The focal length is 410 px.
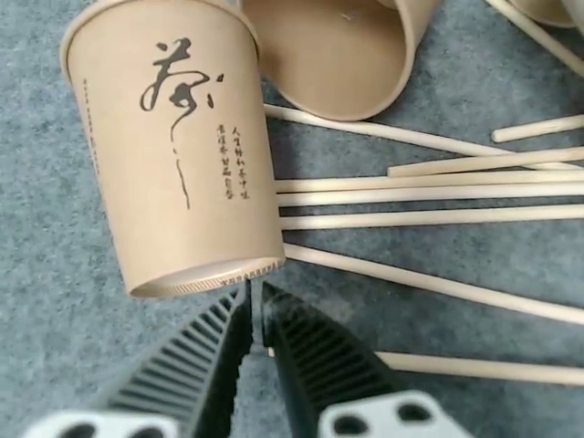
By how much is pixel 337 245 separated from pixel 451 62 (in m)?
0.076

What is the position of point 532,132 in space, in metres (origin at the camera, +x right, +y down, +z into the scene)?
(0.082, -0.027, 0.137)

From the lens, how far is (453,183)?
0.133 meters

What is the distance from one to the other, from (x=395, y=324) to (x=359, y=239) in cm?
2.8

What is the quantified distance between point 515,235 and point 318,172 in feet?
0.215

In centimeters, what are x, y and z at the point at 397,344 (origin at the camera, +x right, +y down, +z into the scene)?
(3.5, 4.0, 12.8)

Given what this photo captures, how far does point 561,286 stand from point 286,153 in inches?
3.79

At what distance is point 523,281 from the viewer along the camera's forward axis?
0.426 feet

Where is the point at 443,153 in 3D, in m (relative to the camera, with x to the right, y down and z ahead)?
(0.053, -0.020, 0.138)

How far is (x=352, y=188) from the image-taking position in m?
0.133

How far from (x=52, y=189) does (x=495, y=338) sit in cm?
15.1

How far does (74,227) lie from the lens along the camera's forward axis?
0.453 feet

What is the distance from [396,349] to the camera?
128 mm

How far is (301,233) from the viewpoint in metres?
0.134

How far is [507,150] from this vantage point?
13.8cm

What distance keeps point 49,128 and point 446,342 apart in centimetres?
15.0

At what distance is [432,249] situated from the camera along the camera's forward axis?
5.19 inches

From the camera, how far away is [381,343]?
0.422 feet
